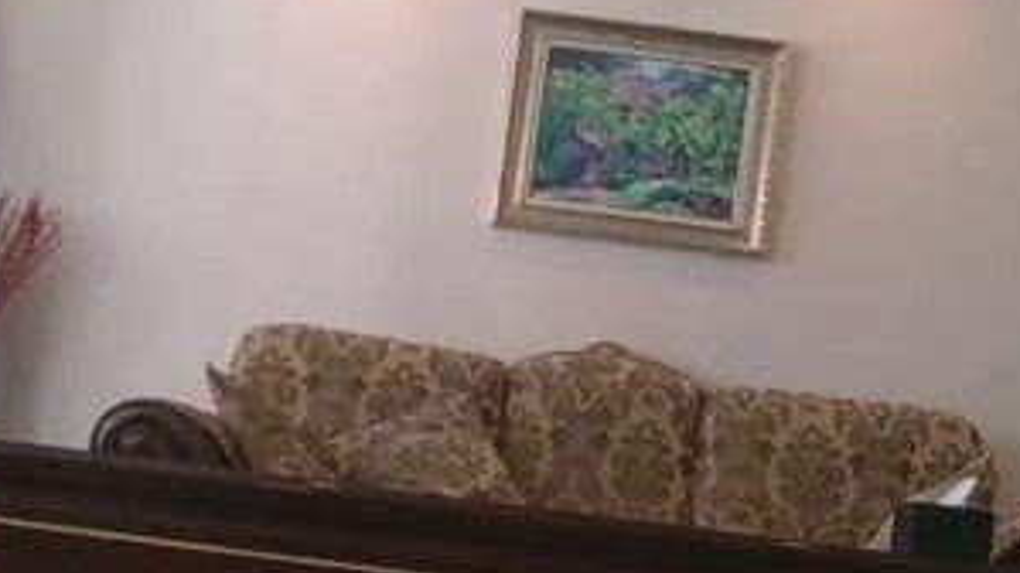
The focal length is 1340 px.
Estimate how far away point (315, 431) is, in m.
3.57
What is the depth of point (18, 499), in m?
1.81
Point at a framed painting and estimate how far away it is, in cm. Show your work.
Position in the image: (639, 127)
Endpoints: (512, 117), (779, 152)
Apparent span = √((779 − 512)² + (152 − 117)²) = 269 px
Actual span ≈ 79.6 cm
Distance = focal length × actual span ÷ apparent span = 1340 × 79.6 ÷ 269 = 396.5 cm
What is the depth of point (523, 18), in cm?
398.6
